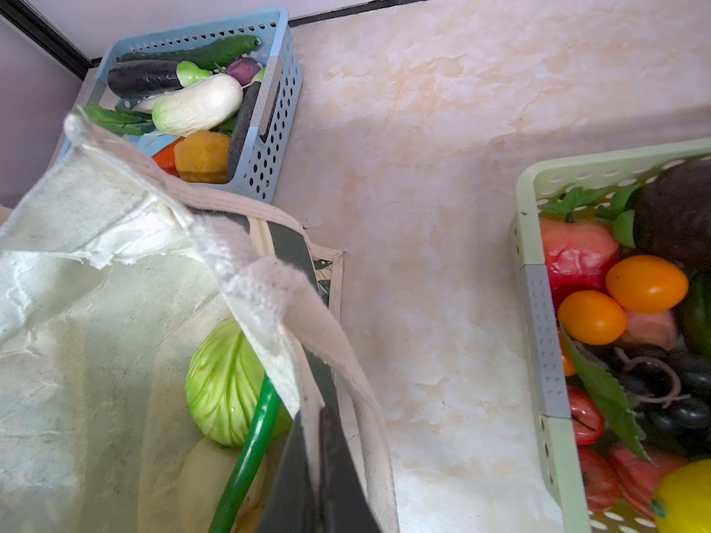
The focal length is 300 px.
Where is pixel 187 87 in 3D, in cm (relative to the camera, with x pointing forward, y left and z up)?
(32.3, 20.0, 19.9)

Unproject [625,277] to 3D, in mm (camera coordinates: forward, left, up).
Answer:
(208, -164, -6)

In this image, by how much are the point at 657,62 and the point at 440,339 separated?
30.2 centimetres

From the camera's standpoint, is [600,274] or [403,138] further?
[403,138]

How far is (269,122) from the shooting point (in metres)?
0.31

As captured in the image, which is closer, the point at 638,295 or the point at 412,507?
the point at 638,295

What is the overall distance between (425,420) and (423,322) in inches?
2.96

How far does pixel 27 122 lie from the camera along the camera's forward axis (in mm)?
478

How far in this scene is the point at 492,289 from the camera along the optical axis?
0.28 meters

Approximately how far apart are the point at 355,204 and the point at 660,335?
0.793ft

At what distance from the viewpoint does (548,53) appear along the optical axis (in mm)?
322

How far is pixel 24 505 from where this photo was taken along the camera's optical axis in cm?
16.5

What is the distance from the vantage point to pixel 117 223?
0.10m

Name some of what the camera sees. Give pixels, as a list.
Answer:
- bag (39, 369)

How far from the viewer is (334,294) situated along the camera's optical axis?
30.3 centimetres

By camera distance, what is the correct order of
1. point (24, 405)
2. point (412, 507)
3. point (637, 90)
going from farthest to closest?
point (637, 90) > point (412, 507) > point (24, 405)

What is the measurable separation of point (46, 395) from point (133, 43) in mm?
439

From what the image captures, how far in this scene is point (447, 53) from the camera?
1.139 feet
